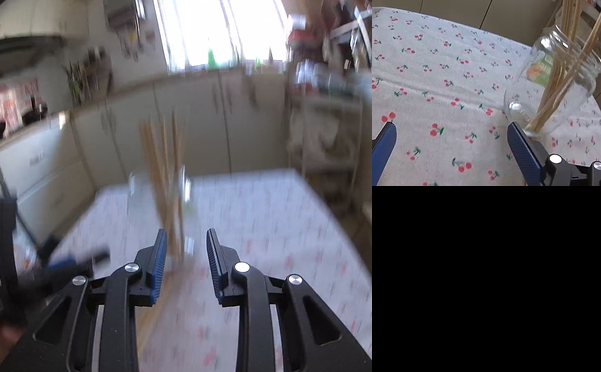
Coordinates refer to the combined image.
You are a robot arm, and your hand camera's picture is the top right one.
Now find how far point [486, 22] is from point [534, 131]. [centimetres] 85.3 cm
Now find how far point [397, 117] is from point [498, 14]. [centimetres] 89.0 cm
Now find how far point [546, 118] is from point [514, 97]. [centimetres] 4.6 cm
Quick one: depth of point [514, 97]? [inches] 7.7 in
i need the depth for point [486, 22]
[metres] 0.921 m
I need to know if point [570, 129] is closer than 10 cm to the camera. Nope
